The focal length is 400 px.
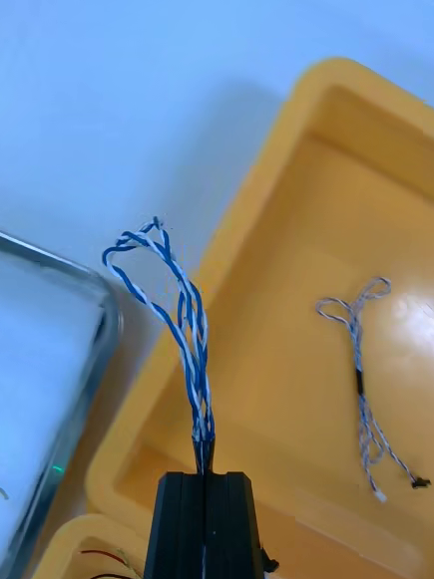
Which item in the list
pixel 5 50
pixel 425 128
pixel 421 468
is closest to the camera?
pixel 425 128

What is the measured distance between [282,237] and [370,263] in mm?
69

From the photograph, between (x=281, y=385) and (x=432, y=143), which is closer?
(x=432, y=143)

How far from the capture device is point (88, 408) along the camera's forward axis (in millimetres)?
275

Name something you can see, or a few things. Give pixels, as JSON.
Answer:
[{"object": "twisted cable", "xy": [188, 343]}]

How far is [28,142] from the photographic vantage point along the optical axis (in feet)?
0.929

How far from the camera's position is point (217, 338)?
297mm

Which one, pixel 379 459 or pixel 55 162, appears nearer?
pixel 55 162

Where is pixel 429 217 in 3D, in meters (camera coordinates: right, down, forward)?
(0.158, -0.053, 0.296)

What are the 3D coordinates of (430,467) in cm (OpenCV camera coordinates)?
(16.6, 13.9, 30.7)

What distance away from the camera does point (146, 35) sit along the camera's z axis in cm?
28.1

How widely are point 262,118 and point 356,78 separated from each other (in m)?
0.074

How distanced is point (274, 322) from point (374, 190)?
0.401 feet

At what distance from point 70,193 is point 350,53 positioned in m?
0.229

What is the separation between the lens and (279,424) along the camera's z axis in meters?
0.302

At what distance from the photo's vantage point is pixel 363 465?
0.305 meters

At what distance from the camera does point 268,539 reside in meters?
0.276

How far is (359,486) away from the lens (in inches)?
12.05
